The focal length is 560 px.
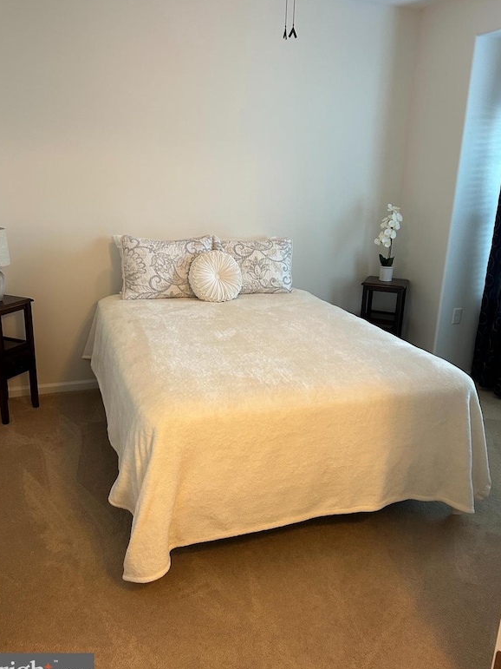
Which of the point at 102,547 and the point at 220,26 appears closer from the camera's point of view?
the point at 102,547

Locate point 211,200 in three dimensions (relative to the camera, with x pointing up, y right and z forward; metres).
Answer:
(0.90, -0.26, 3.72)

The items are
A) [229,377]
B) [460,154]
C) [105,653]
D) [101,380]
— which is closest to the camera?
[105,653]

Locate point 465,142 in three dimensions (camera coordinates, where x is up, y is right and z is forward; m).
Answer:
(1.23, 1.38, 3.56)

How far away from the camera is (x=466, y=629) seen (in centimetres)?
190

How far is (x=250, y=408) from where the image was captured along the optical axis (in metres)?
2.03

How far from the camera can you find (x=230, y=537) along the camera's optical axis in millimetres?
2286

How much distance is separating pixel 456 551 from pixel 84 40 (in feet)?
10.8

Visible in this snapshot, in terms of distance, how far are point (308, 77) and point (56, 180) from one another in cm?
178

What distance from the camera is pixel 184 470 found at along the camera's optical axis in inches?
77.5

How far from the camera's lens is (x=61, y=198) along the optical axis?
3.39 m

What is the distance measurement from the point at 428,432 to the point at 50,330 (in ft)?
8.02

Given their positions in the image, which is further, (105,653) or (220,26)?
(220,26)

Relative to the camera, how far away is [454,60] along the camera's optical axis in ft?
11.7

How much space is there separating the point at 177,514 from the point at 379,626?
780 mm

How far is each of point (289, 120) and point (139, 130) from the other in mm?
1011

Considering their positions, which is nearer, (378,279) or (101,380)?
(101,380)

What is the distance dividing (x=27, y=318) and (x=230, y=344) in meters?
1.35

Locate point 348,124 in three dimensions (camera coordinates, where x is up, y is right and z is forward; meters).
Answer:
(1.47, 0.69, 3.88)

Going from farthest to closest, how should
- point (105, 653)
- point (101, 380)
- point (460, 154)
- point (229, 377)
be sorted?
point (460, 154) > point (101, 380) > point (229, 377) > point (105, 653)

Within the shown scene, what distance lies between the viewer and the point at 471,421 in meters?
2.36

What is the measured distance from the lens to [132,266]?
335 centimetres

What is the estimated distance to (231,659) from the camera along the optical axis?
69.1 inches
